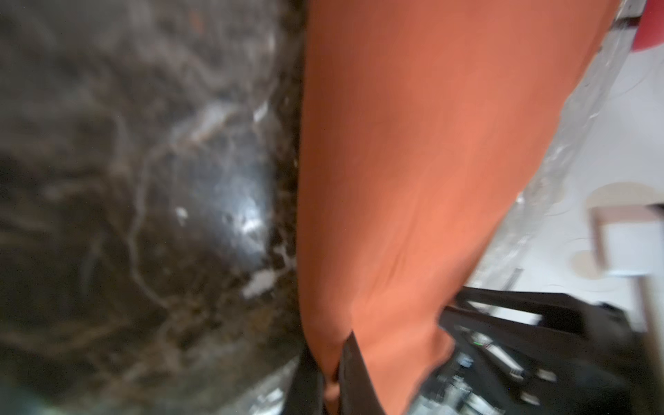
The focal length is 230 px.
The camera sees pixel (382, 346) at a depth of 12.7 cm.
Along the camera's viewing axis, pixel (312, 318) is 7.9 cm out.
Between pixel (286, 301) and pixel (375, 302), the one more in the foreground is pixel (286, 301).
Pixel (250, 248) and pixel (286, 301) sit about 2.6 cm from each other.
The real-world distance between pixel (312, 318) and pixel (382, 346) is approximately 6.9 cm.
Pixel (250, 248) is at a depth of 6.2 cm.
